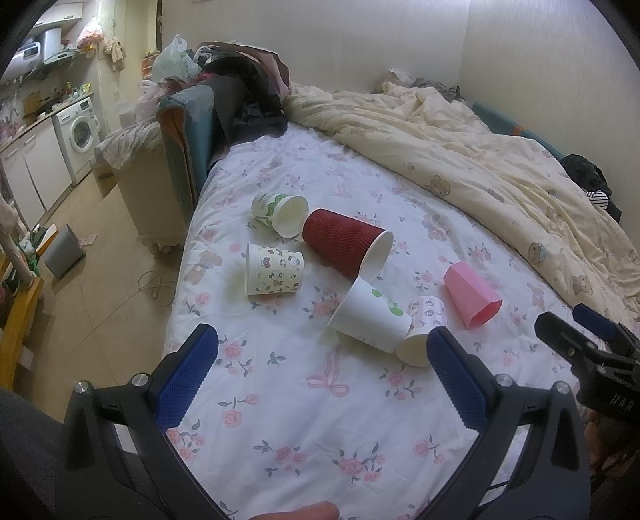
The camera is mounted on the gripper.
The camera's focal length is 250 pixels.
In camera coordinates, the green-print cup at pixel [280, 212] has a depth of 36.7 centimeters.
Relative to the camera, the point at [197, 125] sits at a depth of 40.5 centimeters.
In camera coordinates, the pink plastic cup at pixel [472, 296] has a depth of 29.7 centimeters.
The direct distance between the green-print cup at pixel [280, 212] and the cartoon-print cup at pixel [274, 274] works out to 11.8 centimeters.
